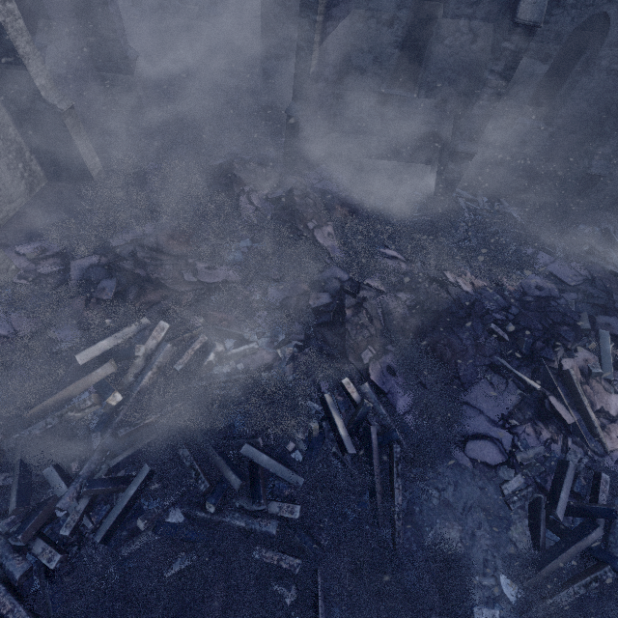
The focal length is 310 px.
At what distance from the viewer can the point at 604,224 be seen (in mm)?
11672

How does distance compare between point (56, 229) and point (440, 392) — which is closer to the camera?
point (440, 392)

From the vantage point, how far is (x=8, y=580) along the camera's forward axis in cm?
430

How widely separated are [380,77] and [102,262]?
939cm

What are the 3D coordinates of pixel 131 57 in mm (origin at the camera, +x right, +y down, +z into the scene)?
(-6026, -8554, 10508)

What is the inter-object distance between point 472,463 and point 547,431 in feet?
6.47

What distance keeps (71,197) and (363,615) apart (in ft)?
39.5

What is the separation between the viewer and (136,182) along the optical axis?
9992mm

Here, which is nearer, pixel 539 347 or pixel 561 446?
pixel 561 446

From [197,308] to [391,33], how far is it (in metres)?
9.08

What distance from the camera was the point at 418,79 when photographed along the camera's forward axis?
9.55m

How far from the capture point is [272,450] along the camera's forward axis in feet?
18.1

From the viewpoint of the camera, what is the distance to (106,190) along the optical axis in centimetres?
877

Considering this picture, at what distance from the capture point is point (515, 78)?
9062 millimetres

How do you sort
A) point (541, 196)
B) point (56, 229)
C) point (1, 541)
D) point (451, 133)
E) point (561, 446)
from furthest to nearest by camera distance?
point (541, 196) → point (451, 133) → point (56, 229) → point (561, 446) → point (1, 541)

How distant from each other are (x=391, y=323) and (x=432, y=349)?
3.53 ft

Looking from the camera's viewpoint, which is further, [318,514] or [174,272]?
[174,272]

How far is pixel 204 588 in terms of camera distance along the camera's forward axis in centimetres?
448

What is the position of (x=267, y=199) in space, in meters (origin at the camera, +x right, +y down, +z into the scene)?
(-1.28, -3.43, 9.66)

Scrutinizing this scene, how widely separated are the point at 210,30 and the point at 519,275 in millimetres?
16815

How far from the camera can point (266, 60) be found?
11.1m

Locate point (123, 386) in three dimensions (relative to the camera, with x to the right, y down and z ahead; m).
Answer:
(-3.56, 1.49, 5.92)

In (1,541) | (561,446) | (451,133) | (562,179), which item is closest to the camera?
(1,541)
